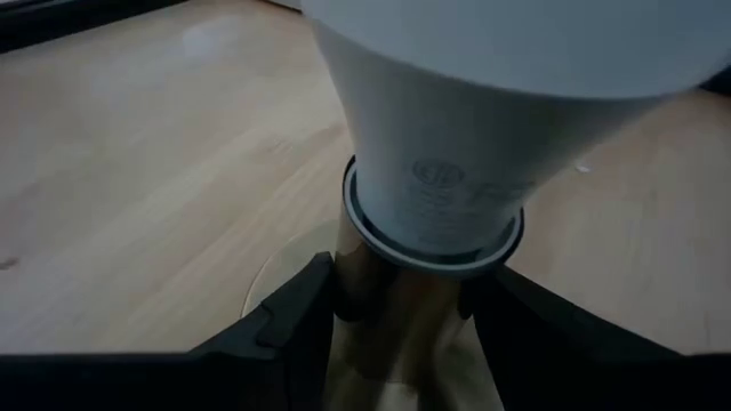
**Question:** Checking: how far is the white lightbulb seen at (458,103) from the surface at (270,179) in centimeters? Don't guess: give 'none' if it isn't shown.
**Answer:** 13.4 cm

